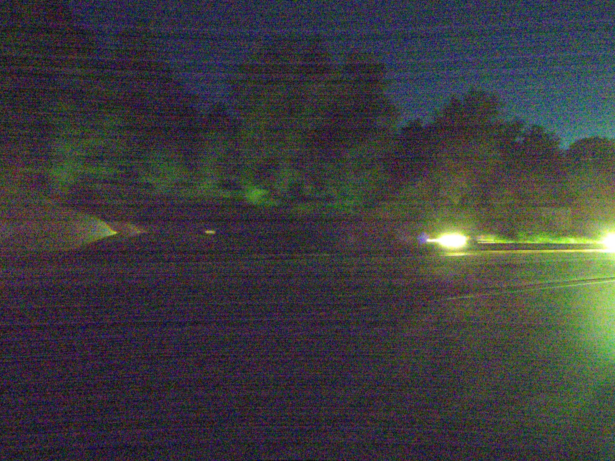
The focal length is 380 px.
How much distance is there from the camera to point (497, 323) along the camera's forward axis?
21.8 feet

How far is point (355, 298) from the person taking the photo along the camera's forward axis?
27.7 feet

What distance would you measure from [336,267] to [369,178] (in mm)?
28829

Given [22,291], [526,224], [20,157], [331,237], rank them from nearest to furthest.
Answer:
[22,291] → [331,237] → [20,157] → [526,224]

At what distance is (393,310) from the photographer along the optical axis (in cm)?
744

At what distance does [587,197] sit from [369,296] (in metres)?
67.6

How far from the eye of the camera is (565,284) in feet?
41.9

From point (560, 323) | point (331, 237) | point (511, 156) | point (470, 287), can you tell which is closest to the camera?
point (560, 323)

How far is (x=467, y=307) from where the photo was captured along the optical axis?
26.4ft

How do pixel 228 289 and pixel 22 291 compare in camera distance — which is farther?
pixel 228 289

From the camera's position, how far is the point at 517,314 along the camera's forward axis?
295 inches

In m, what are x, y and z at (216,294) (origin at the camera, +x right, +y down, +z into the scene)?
(-1.72, 1.16, 7.09)

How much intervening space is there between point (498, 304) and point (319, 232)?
4280mm

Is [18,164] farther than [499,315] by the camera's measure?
Yes

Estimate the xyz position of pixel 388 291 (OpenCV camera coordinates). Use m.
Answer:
(1.97, 1.42, 9.28)

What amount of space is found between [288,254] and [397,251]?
3.32 meters

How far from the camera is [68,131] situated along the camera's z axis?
21239 mm

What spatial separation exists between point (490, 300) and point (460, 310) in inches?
72.2

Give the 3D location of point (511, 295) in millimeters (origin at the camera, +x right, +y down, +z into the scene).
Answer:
(5216, 1602, 9839)

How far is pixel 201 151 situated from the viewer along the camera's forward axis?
96.9 ft

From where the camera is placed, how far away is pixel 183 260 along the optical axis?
7.23 meters

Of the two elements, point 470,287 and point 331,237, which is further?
point 470,287

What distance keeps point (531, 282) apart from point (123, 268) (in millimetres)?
12099
